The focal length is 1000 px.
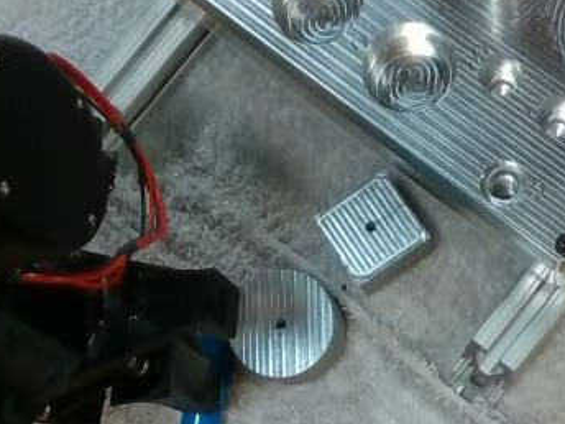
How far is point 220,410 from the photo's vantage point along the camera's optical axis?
1.509 feet

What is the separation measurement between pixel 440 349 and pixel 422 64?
0.13 m

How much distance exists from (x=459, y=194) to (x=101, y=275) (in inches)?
5.96

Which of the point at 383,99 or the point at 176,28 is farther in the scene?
the point at 176,28

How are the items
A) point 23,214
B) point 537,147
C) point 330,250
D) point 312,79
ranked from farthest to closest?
point 330,250
point 312,79
point 537,147
point 23,214

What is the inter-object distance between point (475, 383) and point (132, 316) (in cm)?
16.4

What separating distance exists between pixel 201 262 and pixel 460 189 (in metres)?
0.14

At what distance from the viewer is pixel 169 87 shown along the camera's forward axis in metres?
0.52

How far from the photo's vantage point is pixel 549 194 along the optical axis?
40.3 centimetres

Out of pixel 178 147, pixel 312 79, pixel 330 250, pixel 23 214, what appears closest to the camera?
pixel 23 214

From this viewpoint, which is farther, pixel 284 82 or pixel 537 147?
pixel 284 82

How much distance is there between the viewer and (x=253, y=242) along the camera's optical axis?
0.49m

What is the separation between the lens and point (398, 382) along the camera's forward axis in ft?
1.49

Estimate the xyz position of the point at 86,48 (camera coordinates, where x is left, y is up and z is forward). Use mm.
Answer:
(99, 82, 535)

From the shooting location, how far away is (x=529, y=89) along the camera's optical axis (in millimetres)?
417

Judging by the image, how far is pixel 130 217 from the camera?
1.653 feet

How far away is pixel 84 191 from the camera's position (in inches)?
11.48

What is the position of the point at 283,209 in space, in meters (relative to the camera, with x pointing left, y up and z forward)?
(0.000, 0.001, 0.488)

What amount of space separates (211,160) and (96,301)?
0.16 meters

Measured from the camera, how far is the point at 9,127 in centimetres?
26.4

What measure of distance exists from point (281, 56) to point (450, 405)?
0.17 meters

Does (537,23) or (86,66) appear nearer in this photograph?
(537,23)

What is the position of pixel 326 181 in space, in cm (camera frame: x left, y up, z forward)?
(-2.1, 1.5, 48.8)
